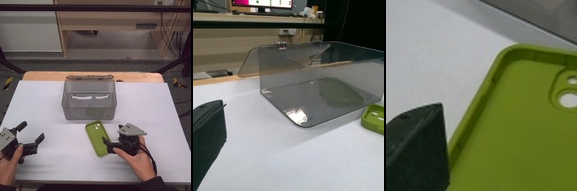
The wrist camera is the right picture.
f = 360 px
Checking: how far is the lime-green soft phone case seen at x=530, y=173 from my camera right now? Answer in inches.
roughly 6.8 in
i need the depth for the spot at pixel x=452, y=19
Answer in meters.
roughly 0.274 m
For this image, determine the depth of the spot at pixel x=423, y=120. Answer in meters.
roughly 0.089 m
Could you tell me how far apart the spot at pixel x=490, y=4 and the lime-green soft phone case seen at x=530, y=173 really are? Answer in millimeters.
roughly 149 mm
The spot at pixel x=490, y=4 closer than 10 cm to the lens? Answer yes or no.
no
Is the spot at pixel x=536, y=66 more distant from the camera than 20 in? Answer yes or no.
no
